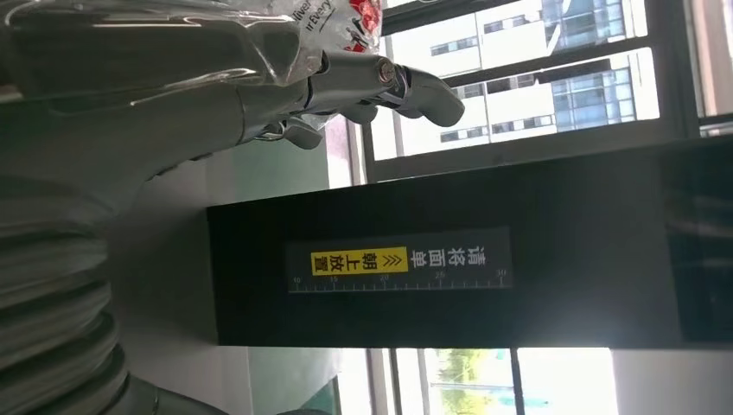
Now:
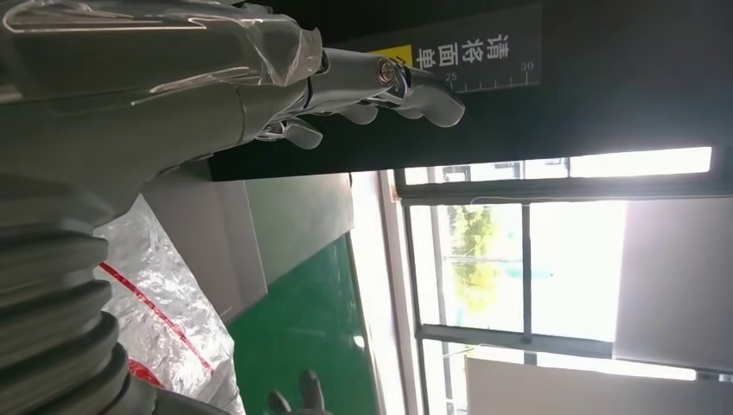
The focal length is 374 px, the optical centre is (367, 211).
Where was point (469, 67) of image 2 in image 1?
[454, 269]
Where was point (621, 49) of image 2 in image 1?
[574, 267]
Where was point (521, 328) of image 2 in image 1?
out of view
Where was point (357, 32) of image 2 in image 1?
[360, 232]
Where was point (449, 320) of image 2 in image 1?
out of view
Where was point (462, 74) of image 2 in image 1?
[449, 274]
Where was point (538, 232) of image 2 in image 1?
[527, 355]
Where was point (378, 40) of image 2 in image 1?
[377, 240]
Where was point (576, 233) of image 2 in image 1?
[564, 357]
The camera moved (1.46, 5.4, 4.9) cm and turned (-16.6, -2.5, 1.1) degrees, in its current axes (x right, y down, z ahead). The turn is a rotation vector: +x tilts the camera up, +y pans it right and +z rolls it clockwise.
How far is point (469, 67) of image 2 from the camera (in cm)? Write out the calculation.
In image 1: (454, 269)
Lens distortion: small
Corrected for the turn = (454, 269) rotated by (16.6, 2.5, -1.1) degrees = (471, 158)
Parallax in y = 158 - 67 = 91 px
Pixels from centre = 158 - 211 = -53 px
Depth = (focal length * move down - pixels from centre * move ahead) / parallax = (374 * 5.4 - (-53) * 4.9) / 91 = (2019.6 - (-259.7)) / 91 = 2279.3 / 91 = 25.0 cm
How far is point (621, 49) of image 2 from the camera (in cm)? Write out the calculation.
In image 1: (574, 267)
Lens distortion: small
Corrected for the turn = (574, 267) rotated by (16.6, 2.5, -1.1) degrees = (596, 154)
Parallax in y = 154 - 49 = 105 px
Pixels from centre = 154 - 211 = -57 px
Depth = (focal length * move down - pixels from centre * move ahead) / parallax = (374 * 5.4 - (-57) * 4.9) / 105 = (2019.6 - (-279.3)) / 105 = 2298.9 / 105 = 21.9 cm
